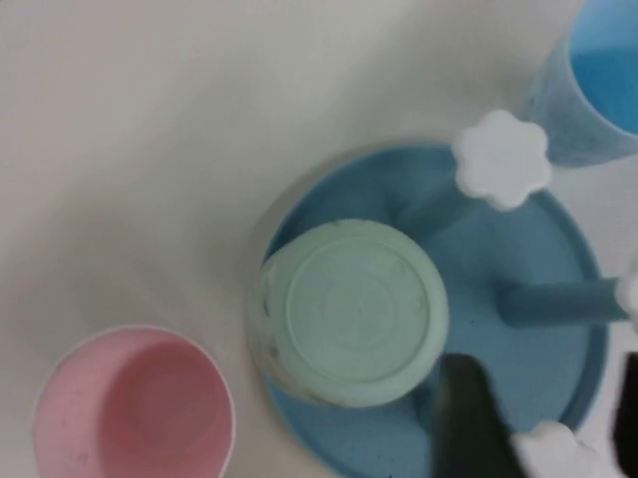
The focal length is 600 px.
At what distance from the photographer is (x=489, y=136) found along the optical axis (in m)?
0.22

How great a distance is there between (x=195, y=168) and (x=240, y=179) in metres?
0.03

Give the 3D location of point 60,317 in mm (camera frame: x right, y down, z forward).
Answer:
(-144, 40, 344)

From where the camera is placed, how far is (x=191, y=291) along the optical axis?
1.153ft

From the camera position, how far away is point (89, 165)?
0.36 m

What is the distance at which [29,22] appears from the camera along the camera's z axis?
1.249 ft

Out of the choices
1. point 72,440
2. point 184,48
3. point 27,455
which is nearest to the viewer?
point 72,440

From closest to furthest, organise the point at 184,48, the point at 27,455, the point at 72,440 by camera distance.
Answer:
the point at 72,440 → the point at 27,455 → the point at 184,48

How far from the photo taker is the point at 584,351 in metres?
0.35

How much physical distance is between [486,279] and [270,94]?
175mm

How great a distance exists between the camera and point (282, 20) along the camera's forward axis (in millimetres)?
388

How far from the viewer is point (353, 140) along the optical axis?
375 mm

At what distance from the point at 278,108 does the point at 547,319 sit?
20.0 centimetres

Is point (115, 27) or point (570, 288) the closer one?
point (570, 288)

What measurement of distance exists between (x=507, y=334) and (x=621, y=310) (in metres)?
0.12

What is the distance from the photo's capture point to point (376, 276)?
0.20 m

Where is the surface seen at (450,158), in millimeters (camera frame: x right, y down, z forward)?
(82, -54, 366)

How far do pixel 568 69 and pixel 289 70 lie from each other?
0.17m

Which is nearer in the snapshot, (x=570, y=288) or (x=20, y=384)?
(x=570, y=288)

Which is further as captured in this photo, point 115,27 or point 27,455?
point 115,27

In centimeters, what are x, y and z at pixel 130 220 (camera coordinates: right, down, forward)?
(-11.0, -1.6, 35.8)

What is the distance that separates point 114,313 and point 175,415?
7.0 cm

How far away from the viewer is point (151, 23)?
0.39 metres
